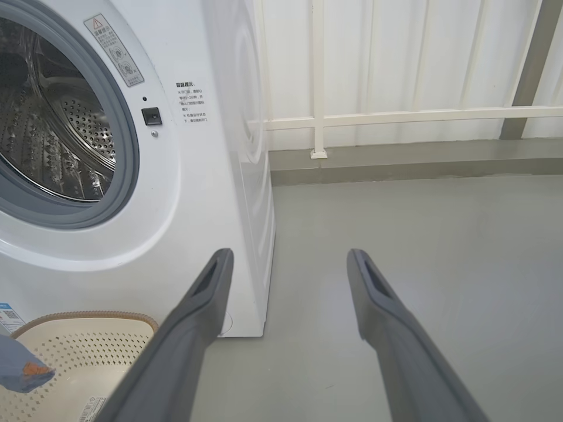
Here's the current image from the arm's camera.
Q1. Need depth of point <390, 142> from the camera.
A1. 128.4 cm.

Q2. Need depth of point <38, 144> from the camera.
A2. 53.9 cm.

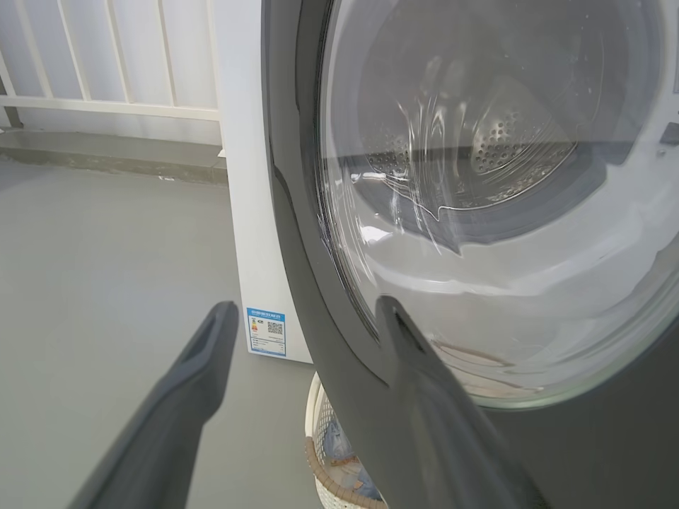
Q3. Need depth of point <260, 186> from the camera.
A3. 41.6 cm.

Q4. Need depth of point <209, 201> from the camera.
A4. 105.4 cm.

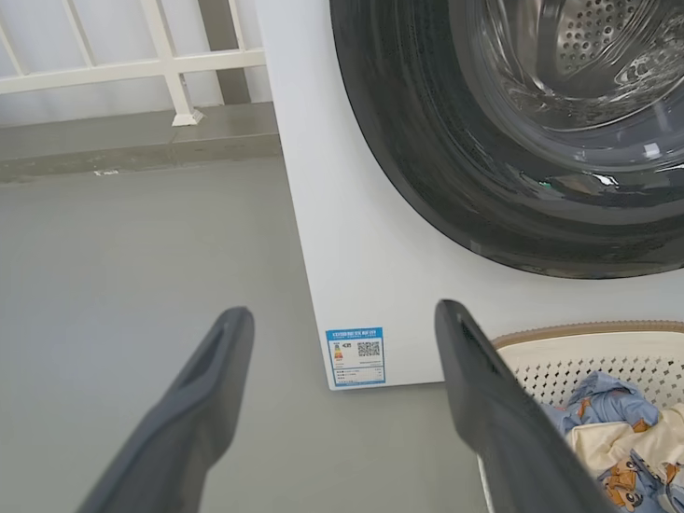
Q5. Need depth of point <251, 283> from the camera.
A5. 75.3 cm.

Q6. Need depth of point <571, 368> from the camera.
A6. 49.3 cm.

